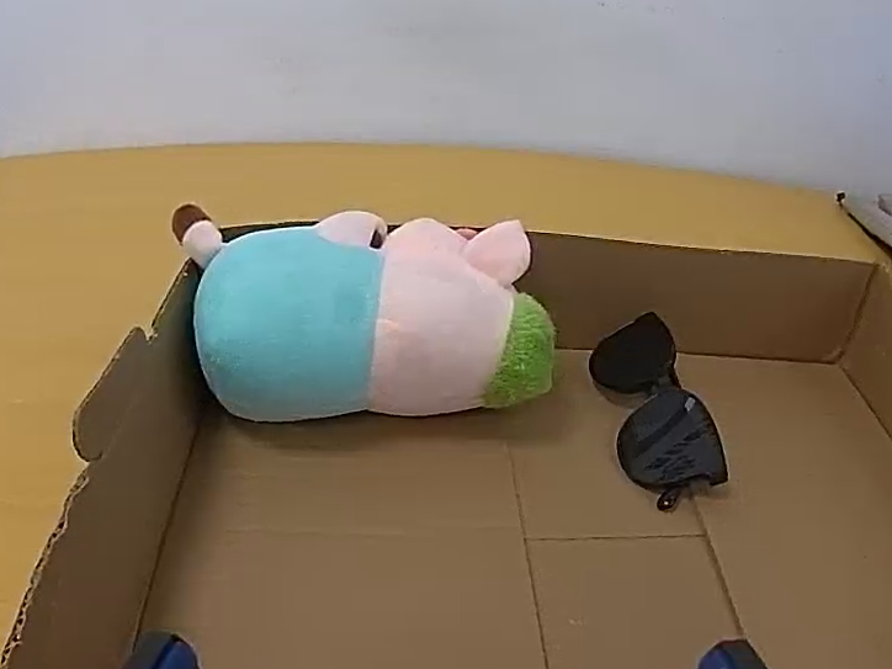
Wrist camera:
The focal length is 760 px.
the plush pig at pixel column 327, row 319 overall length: 17.1 cm
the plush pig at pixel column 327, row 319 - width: 9.9 cm
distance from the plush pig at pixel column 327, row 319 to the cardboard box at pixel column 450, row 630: 14.9 cm
